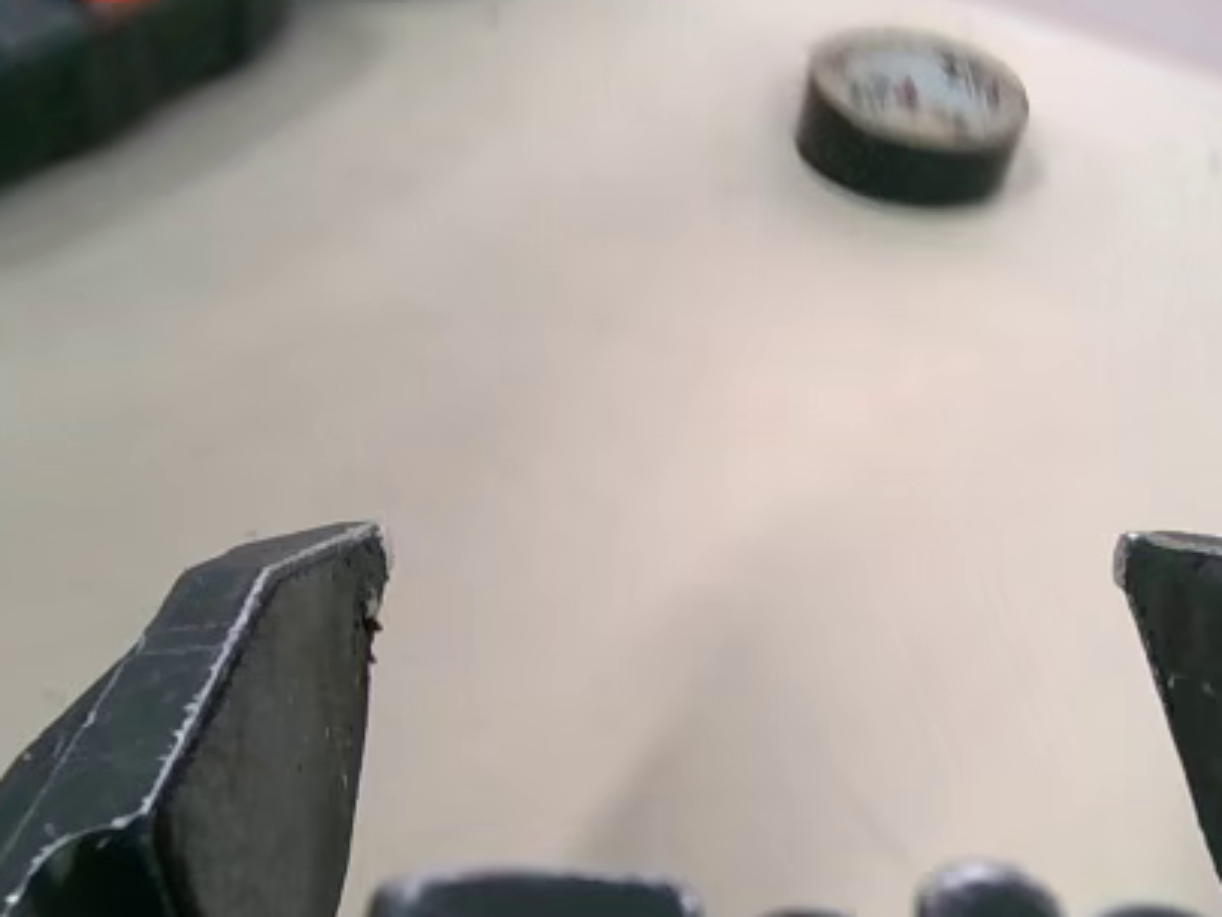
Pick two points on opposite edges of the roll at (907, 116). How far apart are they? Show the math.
Real size ≈ 4.9 cm
Opposite edges: (805, 98), (1021, 138)
Size in the image = √((1021 − 805)² + (138 − 98)²) = 220 px
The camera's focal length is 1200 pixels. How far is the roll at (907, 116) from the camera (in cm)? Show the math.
Distance from the camera = focal length × real size / size in the image = 1200 × 4.9 / 220 = 26.7 cm
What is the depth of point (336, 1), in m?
0.290
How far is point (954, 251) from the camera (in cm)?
25.0
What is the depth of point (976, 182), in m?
0.264
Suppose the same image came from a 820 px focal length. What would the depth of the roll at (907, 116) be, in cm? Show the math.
Distance from the camera = focal length × real size / size in the image = 820 × 4.9 / 220 = 18.3 cm
